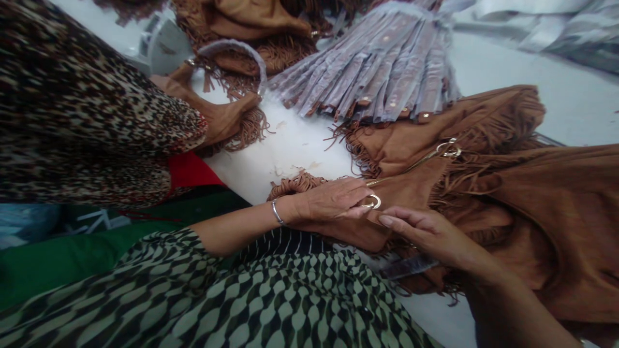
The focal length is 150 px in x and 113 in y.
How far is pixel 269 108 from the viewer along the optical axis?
46.4 centimetres

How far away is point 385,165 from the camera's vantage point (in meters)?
0.347

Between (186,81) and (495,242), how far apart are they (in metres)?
0.921

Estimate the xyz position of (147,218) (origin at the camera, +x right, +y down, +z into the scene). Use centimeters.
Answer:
(-128.3, 48.8, 126.8)

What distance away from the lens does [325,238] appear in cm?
39.6

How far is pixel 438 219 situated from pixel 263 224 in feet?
0.759

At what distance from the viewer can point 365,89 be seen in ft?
1.094

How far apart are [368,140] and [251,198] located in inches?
14.47

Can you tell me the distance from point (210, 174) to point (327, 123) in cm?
37.8

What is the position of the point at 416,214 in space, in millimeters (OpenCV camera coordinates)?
(150, 70, 201)

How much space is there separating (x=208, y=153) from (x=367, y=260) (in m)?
0.578

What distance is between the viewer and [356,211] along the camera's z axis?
0.232 m

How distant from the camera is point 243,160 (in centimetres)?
45.4

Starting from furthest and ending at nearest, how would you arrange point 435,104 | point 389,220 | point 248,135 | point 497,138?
point 248,135
point 435,104
point 497,138
point 389,220

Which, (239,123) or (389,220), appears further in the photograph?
(239,123)

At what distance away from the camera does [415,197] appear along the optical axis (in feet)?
0.989

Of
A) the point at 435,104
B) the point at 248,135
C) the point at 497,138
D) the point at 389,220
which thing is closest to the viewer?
the point at 389,220

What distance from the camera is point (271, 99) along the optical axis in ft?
1.519

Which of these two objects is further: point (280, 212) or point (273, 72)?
point (273, 72)

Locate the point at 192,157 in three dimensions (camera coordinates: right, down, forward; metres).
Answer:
(-0.279, -0.058, 0.390)

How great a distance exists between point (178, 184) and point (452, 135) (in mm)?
602

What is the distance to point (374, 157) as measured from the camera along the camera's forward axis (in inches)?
14.49

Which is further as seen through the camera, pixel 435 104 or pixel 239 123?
pixel 239 123
